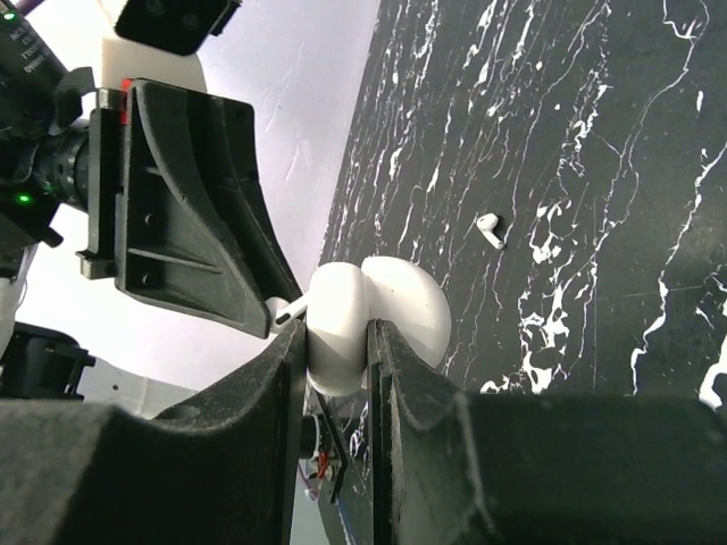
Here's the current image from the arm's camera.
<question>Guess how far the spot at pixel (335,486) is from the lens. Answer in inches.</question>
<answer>Approx. 22.6 inches.</answer>
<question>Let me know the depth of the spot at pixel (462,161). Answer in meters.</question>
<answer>Approx. 0.415 meters.</answer>
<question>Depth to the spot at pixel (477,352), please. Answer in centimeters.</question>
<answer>Approx. 34.7 centimeters.</answer>
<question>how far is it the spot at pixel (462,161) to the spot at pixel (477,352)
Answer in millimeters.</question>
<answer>Approx. 179 millimeters.</answer>
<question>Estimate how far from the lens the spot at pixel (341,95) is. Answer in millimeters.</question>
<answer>Approx. 798 millimeters.</answer>
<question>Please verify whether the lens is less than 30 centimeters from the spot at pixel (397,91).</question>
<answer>No.</answer>
